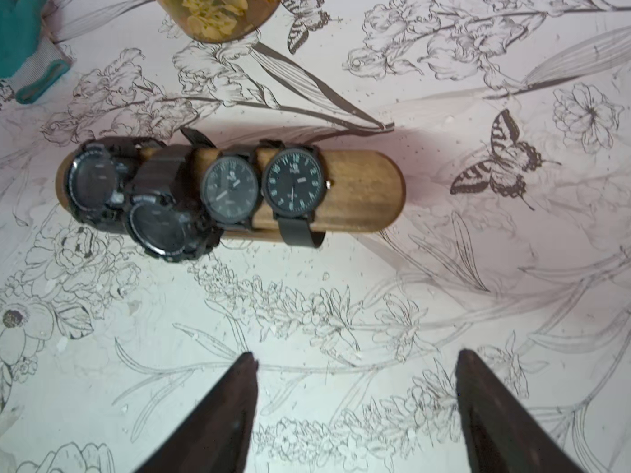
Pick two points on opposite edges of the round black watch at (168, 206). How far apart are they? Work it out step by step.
Actual size ≈ 4.8 cm
Edges: (123, 222), (198, 196)
Size in the image = √((198 - 123)² + (222 - 196)²) = 79 px
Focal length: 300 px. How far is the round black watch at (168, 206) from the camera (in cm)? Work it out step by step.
Distance from the camera = focal length · actual size / size in the image = 300 · 4.8 / 79 = 18.2 cm
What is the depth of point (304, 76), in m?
0.326
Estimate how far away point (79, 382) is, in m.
0.262
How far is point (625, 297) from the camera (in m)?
0.221
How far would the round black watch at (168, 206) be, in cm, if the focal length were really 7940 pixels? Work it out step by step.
Distance from the camera = focal length · actual size / size in the image = 7940 · 4.8 / 79 = 482.4 cm
